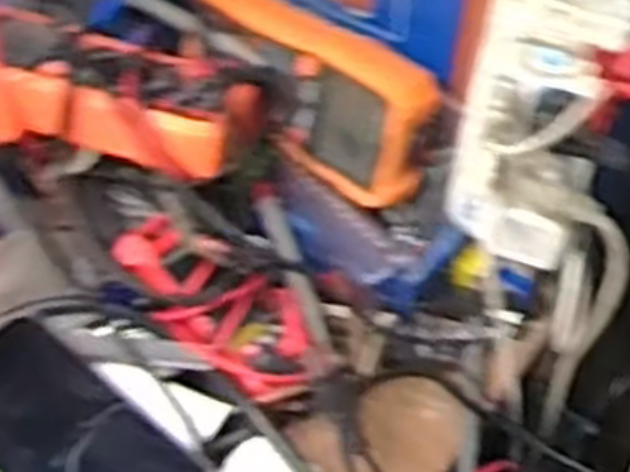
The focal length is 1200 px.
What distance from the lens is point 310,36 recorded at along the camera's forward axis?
72.5cm

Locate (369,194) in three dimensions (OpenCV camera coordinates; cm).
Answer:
(3.3, -2.5, 73.7)

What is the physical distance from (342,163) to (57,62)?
0.178 m

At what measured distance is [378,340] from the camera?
2.301ft

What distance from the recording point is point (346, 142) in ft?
2.407

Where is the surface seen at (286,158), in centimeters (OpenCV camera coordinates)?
(-1.8, -4.8, 74.9)

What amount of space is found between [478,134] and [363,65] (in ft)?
0.285

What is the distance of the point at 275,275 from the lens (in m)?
0.716

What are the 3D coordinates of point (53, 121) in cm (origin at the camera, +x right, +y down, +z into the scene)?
(-14.7, -6.4, 68.2)

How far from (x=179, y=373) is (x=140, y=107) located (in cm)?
14.9

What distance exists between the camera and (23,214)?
69.0 centimetres

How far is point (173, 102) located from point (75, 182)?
74mm

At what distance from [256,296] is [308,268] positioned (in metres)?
0.059

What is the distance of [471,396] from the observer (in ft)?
2.328

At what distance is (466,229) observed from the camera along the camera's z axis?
2.353 feet

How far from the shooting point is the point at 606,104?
25.71 inches

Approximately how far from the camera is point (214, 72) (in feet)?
2.323
